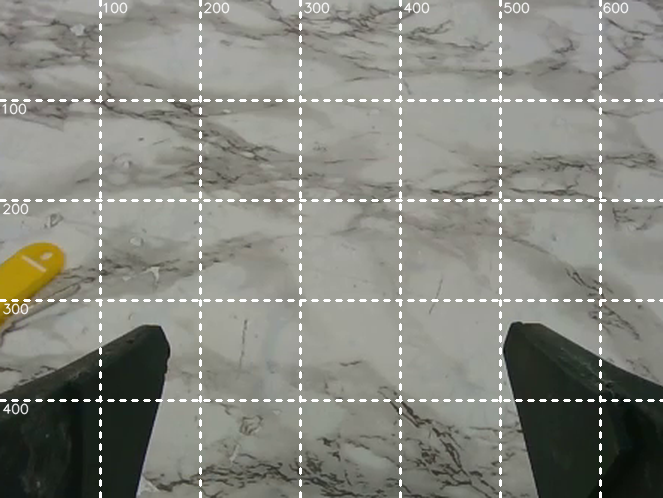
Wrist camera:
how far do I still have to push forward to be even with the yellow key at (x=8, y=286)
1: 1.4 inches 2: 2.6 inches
2

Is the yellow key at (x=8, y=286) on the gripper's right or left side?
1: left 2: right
1

